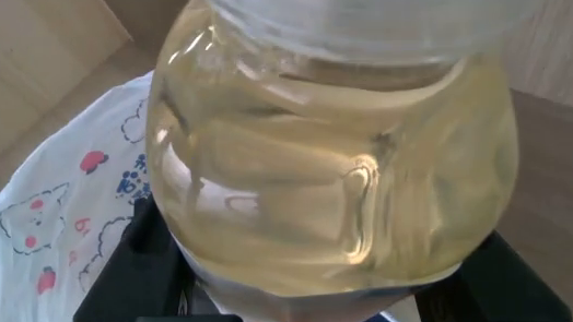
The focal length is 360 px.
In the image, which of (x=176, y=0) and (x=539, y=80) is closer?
(x=539, y=80)

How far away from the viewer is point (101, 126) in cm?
29.8

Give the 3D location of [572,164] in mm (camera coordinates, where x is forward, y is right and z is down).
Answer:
(324, 246, 3)

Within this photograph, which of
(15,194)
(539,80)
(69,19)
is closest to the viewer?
(15,194)

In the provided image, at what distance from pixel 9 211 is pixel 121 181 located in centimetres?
11.2

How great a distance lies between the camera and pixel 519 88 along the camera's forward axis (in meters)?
0.366

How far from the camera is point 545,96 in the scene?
1.162 feet

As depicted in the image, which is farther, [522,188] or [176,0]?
[176,0]

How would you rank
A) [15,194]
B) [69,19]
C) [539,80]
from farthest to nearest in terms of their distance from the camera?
[69,19], [539,80], [15,194]

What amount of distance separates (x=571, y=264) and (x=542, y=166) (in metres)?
0.088

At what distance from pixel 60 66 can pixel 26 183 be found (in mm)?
377

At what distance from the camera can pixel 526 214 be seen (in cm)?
31.0

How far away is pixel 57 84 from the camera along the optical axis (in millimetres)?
583

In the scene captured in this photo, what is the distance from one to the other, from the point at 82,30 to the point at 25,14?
0.082m

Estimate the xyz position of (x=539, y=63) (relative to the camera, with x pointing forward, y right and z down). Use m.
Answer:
(0.334, 0.225, -0.087)

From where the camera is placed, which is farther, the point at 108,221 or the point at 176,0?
the point at 176,0

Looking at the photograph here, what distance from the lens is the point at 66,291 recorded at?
33.0cm

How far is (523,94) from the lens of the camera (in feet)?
1.206

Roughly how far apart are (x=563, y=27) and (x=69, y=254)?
1.592 ft

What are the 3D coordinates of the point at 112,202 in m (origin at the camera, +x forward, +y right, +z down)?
(0.374, -0.189, 0.045)

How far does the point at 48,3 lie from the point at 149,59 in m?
0.165

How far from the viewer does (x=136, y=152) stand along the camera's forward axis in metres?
0.369

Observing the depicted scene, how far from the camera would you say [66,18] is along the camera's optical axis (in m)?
0.545
